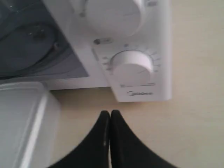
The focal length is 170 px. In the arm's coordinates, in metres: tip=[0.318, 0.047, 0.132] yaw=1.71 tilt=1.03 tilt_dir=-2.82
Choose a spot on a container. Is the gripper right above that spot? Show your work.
Container: at (21, 119)
Spot straight below the gripper: (138, 164)
Offset right in the picture ~ -0.165 m
Offset up in the picture ~ 0.061 m
Picture right, in the arm's axes = (cos(yaw), sin(yaw)) = (cos(1.71), sin(1.71)) = (-0.139, 0.990)
Picture up, in the arm's axes = (-sin(yaw), cos(yaw)) = (-0.990, -0.139)
Move = offset right * picture right + offset up * picture up = -0.165 * (-0.139, 0.990) + 0.061 * (-0.990, -0.139) = (-0.037, -0.172) m
Target = tip + move = (0.318, 0.047) + (-0.037, -0.172) = (0.281, -0.125) m
Length of the move = sqrt((-0.037)**2 + (-0.172)**2) = 0.176 m
Lined up (within 0.02 m)? 0.176 >= 0.02, so no
